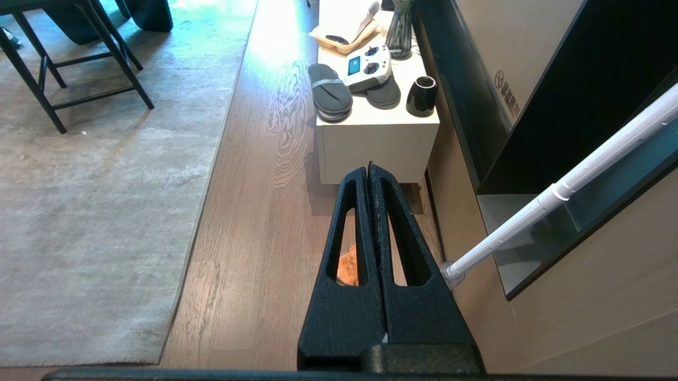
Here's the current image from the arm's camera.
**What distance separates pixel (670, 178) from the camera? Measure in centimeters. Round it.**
Somewhere near 44cm.

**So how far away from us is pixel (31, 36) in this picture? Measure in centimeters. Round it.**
It's 152cm away.

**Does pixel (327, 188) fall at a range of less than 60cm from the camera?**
no

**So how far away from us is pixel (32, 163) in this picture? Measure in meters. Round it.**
1.47m or so.

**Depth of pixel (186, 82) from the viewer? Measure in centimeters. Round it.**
Looks like 181cm.

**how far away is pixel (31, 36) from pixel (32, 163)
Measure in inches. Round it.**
The distance is about 23in.

